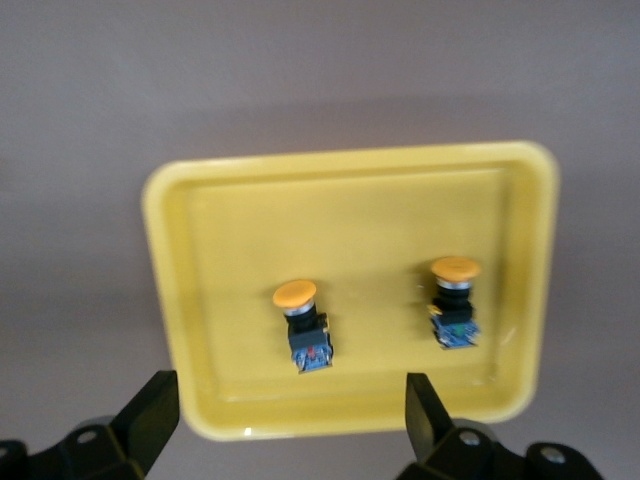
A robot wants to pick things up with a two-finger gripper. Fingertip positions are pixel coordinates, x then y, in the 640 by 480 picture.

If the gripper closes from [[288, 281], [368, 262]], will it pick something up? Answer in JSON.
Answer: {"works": false, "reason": "finger_hits_object"}

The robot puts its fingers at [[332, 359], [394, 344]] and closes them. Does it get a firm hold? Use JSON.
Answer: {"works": false, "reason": "finger_hits_object"}

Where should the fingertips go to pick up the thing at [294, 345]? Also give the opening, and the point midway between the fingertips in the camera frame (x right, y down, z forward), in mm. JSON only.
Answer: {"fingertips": [[277, 328], [338, 313]], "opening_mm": 58, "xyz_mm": [-14, 72, 354]}

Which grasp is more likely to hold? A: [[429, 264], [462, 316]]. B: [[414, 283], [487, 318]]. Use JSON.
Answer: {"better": "B", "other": "finger_hits_object"}

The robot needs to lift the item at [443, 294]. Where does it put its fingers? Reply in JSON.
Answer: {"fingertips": [[413, 301], [477, 297]]}

